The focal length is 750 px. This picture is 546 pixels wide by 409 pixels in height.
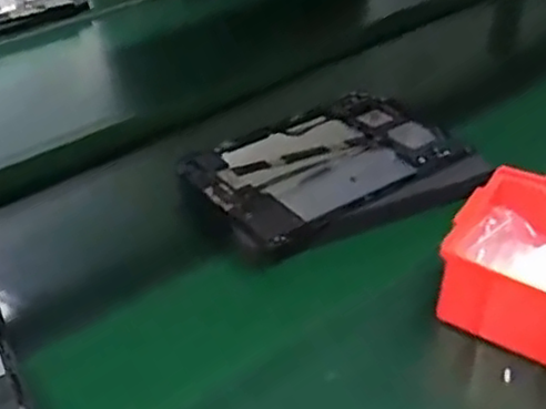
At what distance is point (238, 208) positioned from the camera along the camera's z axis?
0.617m

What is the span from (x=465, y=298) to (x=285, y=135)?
26.6cm

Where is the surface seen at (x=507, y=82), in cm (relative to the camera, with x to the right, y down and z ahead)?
(42.2, -22.3, 141.0)

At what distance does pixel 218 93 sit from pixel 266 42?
0.401ft

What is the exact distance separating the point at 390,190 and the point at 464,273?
0.165m

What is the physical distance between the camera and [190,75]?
4.162ft

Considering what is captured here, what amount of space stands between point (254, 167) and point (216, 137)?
0.755 m

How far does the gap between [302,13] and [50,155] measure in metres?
0.535

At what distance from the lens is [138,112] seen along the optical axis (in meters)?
1.309

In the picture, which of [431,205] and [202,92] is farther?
[202,92]

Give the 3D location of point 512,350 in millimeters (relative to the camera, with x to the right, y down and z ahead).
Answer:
(158, 97, 524)

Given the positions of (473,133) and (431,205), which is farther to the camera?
(473,133)

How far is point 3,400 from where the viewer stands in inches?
17.92

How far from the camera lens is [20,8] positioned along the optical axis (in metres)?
0.970

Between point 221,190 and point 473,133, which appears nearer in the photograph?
point 221,190

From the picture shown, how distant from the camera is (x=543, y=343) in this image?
505mm

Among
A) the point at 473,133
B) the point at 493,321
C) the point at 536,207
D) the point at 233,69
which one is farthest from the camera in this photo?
the point at 473,133

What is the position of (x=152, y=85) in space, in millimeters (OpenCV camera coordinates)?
(-208, -206, 1275)

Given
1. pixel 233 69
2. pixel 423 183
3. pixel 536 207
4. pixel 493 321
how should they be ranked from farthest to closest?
pixel 233 69
pixel 423 183
pixel 536 207
pixel 493 321

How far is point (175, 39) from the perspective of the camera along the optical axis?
1212 millimetres

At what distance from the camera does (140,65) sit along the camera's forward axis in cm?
124.7

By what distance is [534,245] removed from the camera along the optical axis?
0.582m

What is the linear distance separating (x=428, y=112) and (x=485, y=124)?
15.0cm
